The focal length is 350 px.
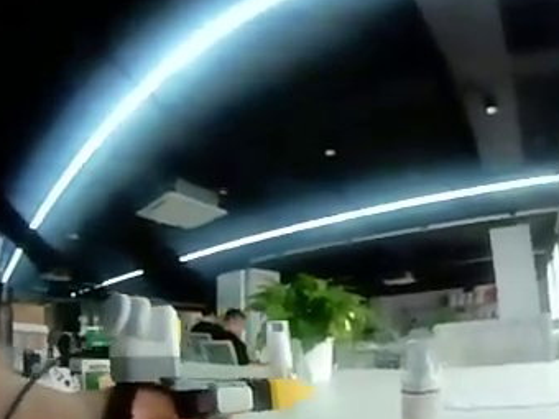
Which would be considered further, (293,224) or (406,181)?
(293,224)

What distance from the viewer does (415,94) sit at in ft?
8.818

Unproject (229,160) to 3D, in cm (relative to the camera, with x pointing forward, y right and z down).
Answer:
(369.3, -54.3, -53.2)

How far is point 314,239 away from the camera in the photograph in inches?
209.63

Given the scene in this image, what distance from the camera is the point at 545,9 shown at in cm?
165.0

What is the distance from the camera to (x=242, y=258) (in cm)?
586.5

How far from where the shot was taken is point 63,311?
531.5cm

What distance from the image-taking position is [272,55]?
2.490m

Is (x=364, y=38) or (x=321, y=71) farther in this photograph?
(x=321, y=71)

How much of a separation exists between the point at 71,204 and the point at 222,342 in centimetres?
297.6

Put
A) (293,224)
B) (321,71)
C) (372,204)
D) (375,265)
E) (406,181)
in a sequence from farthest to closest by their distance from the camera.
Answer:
(375,265), (293,224), (372,204), (406,181), (321,71)

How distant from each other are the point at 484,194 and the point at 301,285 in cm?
400.4

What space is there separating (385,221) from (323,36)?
315.5 cm

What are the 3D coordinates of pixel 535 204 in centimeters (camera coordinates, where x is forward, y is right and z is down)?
(403.2, 358.0, -23.1)

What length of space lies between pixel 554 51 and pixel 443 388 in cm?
277.1

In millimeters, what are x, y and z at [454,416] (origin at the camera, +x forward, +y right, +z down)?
(391, 244, 296)

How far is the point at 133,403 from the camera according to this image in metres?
0.235

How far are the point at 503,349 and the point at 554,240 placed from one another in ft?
16.887

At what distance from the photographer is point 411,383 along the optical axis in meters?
0.235

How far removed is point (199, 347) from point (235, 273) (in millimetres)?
2627

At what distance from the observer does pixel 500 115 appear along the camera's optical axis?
2628mm

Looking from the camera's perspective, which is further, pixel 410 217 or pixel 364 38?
pixel 410 217

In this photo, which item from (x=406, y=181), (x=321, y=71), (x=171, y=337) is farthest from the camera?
(x=406, y=181)
